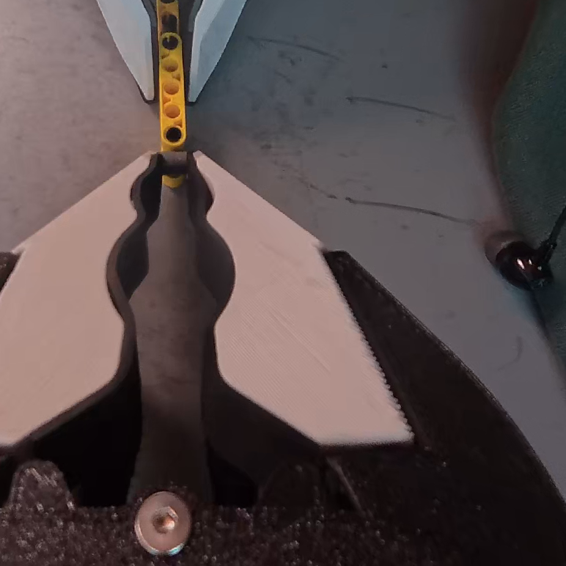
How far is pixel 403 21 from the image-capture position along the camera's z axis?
0.598ft

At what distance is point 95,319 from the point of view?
7.8 cm

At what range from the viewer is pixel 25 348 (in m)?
0.072

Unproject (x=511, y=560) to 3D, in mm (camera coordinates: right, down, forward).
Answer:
(22, 29, 65)

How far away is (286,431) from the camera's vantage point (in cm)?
7.1

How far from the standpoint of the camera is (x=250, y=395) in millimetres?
73

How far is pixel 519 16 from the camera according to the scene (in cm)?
19.3

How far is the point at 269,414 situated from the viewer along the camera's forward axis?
72 mm

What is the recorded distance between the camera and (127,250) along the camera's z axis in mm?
95

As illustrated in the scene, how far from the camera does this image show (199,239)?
0.504 feet

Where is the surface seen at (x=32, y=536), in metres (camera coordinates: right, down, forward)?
(-0.027, 0.026, 0.051)
